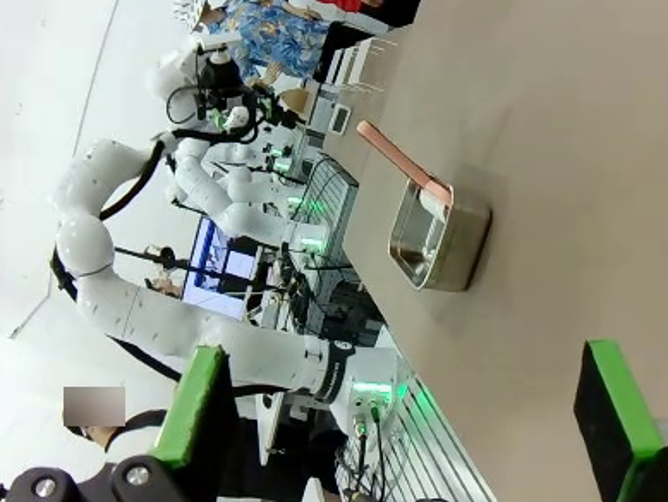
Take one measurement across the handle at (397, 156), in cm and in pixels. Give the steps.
True size ≈ 14.6 cm
Edge pixels: (359, 123), (451, 203)
Apparent size = √((451 - 359)² + (203 - 123)²) = 122 px
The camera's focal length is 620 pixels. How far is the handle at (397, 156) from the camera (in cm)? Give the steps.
Depth = focal length × true size / apparent size = 620 × 14.6 / 122 = 74.2 cm
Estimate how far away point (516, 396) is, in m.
0.549
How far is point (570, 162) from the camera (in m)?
0.581
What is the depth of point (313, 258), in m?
2.238
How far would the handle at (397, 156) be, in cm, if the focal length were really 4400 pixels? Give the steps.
Depth = focal length × true size / apparent size = 4400 × 14.6 / 122 = 526.6 cm
